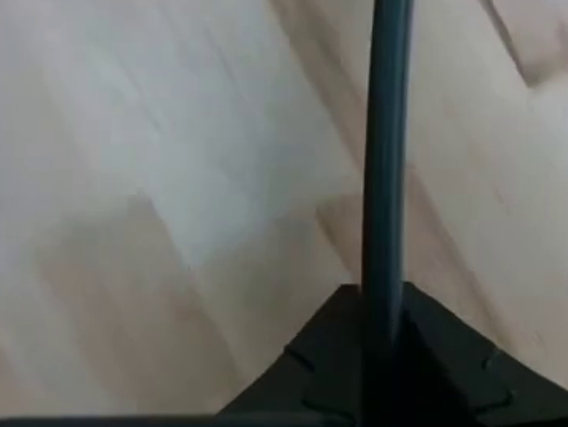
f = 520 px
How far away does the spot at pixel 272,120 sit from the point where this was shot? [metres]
0.114

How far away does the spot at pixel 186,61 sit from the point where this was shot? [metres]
0.117

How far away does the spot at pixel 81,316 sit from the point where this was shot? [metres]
0.114

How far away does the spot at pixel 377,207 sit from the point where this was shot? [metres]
0.086

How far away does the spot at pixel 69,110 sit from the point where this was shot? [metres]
0.118

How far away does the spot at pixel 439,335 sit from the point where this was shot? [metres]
0.076

